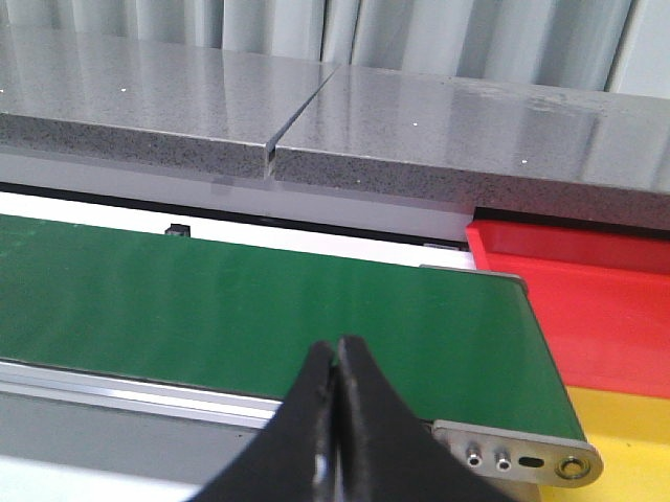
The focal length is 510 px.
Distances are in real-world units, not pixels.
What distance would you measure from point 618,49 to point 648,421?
0.97 m

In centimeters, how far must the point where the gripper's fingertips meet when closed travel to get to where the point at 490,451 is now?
16.4

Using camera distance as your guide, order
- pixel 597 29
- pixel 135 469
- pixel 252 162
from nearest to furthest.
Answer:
1. pixel 135 469
2. pixel 252 162
3. pixel 597 29

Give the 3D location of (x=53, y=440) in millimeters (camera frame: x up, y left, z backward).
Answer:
(-110, 151, -283)

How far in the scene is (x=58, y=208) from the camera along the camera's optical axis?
0.58 meters

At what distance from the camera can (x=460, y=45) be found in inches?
43.18

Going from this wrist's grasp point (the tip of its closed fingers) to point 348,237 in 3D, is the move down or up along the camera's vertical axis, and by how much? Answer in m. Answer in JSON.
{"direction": "up", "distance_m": 0.033}

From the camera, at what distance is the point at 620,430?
0.34 meters

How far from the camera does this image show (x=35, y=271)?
1.102 ft

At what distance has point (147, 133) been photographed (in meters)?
0.54

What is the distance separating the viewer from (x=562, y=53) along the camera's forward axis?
1.11m

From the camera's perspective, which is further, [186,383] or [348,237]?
[348,237]

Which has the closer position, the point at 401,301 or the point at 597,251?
the point at 401,301

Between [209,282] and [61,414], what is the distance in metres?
0.11

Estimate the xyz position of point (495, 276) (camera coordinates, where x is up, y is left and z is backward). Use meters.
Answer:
(-0.028, -0.120, -0.378)

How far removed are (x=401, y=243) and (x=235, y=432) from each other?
1.150ft

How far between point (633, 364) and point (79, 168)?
22.64 inches

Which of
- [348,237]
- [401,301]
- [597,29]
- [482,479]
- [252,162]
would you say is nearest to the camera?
[482,479]

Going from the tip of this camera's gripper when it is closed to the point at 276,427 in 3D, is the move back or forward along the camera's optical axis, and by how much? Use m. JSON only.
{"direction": "back", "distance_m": 0.038}

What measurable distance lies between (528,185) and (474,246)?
79 mm

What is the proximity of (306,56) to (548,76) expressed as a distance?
527 millimetres

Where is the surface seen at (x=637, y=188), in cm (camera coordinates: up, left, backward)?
(4.8, -29.3, -50.0)

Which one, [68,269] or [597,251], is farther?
[597,251]

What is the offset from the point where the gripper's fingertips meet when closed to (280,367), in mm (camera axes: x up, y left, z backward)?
(-37, 31, -158)

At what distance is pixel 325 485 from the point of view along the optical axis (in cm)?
6.4

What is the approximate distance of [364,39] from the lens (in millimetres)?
1090

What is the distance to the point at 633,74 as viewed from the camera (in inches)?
41.63
